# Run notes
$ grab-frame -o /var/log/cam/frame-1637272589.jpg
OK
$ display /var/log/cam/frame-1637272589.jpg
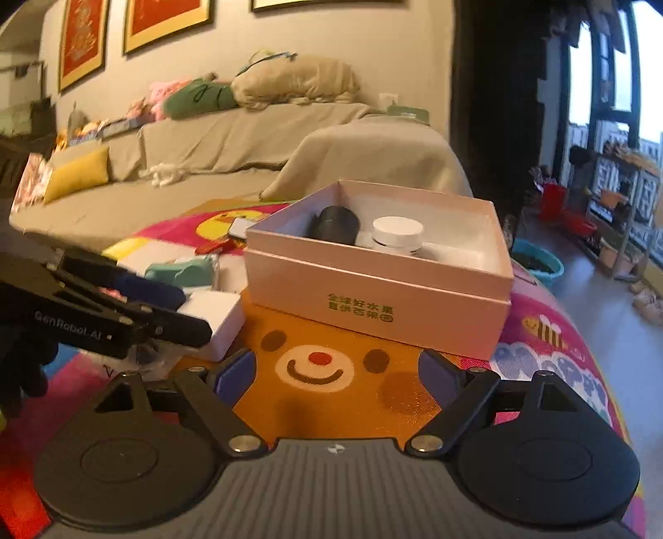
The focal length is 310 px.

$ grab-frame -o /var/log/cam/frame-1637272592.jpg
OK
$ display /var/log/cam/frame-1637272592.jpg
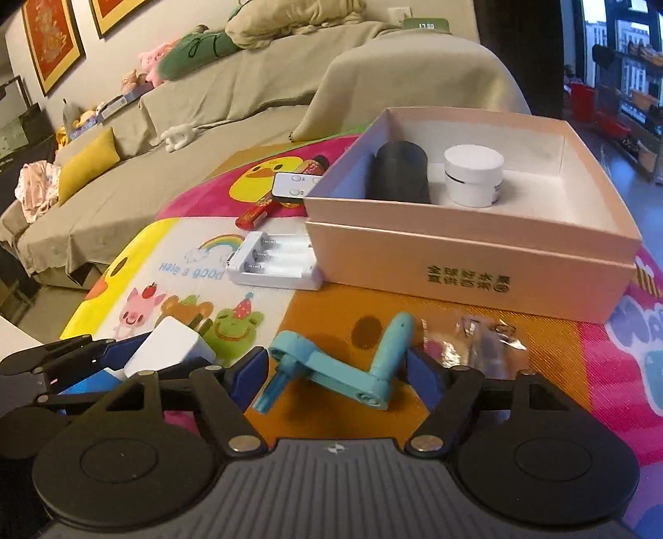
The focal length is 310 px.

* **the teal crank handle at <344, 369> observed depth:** 5.4 in
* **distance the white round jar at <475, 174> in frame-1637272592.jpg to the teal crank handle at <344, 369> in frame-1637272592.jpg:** 7.5 in
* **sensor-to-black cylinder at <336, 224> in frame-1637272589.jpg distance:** 12.5 in
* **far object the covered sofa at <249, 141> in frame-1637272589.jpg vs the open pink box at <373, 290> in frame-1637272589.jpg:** the covered sofa
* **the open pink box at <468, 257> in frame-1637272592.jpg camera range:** 6.1 in
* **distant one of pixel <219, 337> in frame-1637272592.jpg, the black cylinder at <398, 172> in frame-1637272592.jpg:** the black cylinder at <398, 172> in frame-1637272592.jpg
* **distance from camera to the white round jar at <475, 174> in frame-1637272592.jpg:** 8.9 in
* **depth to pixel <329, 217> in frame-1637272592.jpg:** 7.0 in
